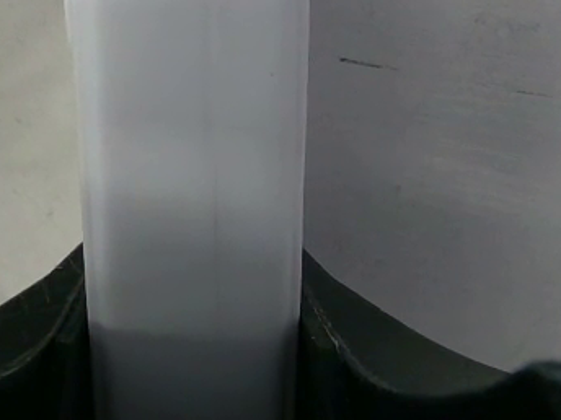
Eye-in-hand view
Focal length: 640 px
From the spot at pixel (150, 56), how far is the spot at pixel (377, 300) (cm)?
10.0

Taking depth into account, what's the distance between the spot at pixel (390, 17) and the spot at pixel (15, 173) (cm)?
12.7

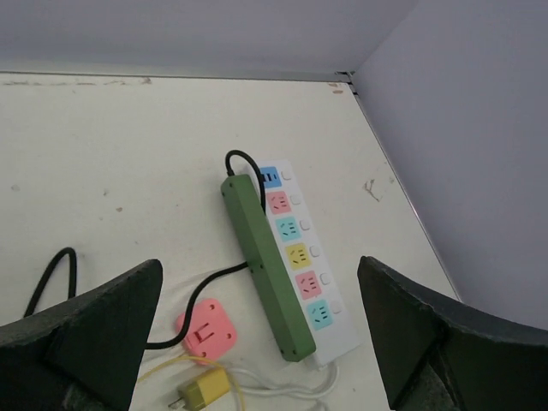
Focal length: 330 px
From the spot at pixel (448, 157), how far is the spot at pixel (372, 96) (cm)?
23.3

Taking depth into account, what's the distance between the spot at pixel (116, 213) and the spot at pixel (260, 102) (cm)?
32.4

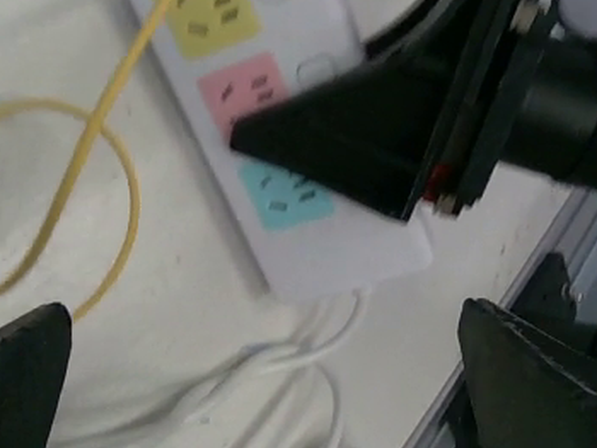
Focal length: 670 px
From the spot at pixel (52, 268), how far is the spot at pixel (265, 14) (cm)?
12.9

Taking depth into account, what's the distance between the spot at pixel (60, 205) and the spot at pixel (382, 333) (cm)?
23.3

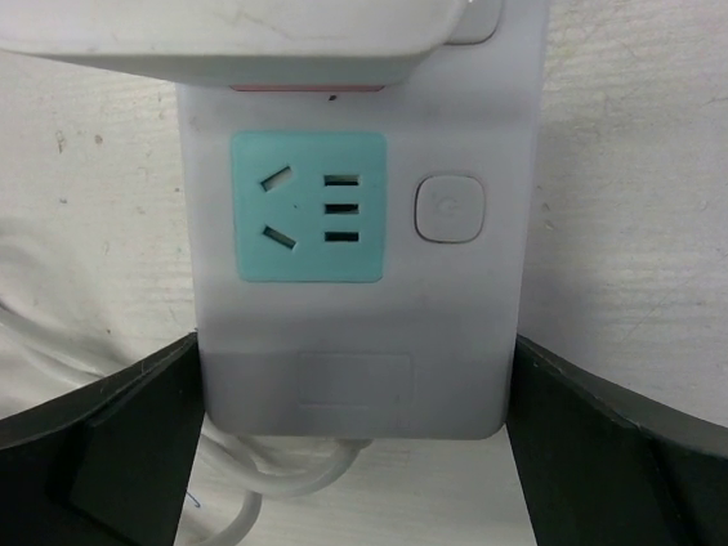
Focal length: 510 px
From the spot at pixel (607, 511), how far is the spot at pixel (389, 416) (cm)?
5.3

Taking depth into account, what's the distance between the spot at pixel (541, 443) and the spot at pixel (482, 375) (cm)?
2.0

